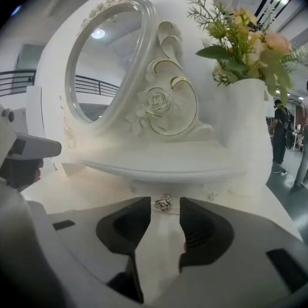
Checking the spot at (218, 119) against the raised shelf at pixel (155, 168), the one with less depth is the raised shelf at pixel (155, 168).
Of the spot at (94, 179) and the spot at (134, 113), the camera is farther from the spot at (94, 179).
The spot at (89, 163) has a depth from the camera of 16.8 centimetres.
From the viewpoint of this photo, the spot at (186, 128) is 18.3 centimetres away.
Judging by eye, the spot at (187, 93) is 15.6 centimetres from the camera.
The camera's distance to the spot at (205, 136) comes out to 17.6 centimetres.
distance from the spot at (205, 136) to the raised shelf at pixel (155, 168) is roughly 14.4 centimetres
